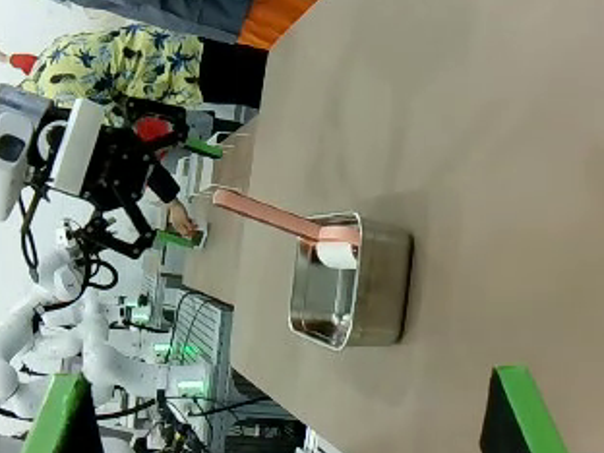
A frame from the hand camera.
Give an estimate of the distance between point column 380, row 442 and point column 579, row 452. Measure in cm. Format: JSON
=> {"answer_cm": 27.7}
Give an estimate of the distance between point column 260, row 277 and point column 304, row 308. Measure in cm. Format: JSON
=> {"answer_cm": 33.9}
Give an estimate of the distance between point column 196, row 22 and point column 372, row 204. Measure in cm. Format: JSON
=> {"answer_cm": 144.1}
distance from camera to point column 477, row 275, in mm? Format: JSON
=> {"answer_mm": 524}
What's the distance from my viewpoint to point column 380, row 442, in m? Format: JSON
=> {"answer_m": 0.629}
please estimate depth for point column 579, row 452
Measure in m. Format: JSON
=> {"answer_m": 0.376}
